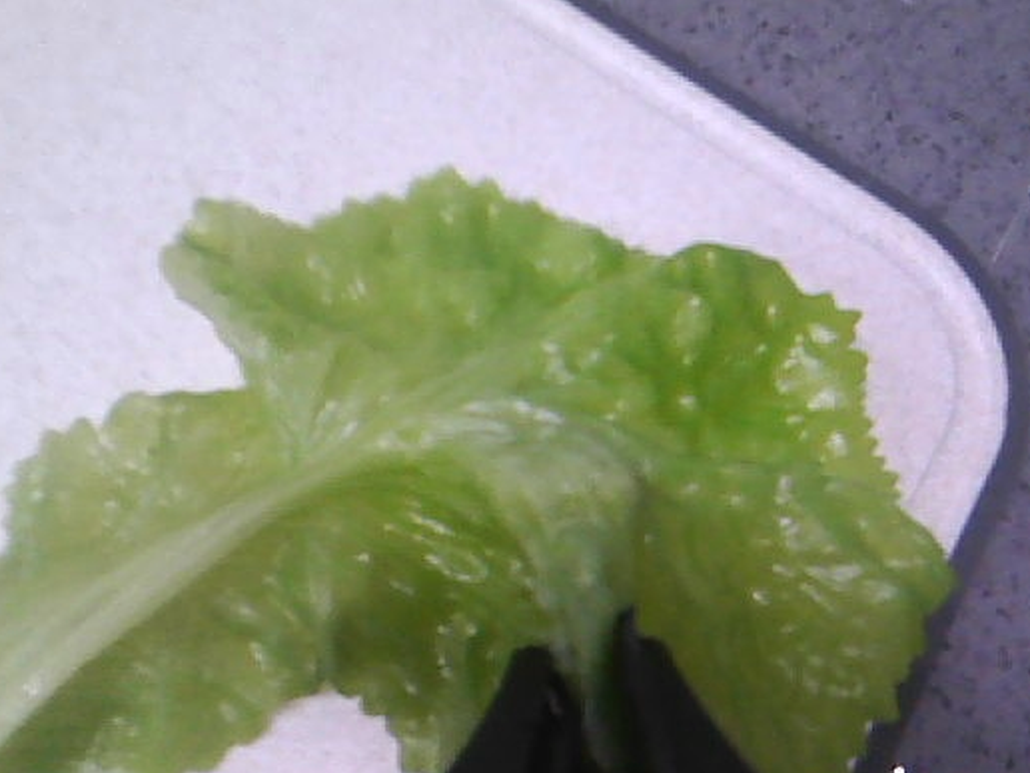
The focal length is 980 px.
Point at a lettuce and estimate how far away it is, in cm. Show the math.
Position in the image: (512, 426)
Edges: (14, 482), (894, 491)
Size in the image = sqrt((894 - 14)^2 + (491 - 482)^2) = 880 px
Real size ≈ 13.7 cm
Distance = focal length * real size / size in the image = 980 * 13.7 / 880 = 15.3 cm
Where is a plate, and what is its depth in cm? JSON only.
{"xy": [104, 110], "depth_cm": 18.2}
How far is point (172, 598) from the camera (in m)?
0.139
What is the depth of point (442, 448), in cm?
14.0
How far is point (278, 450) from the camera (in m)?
0.149
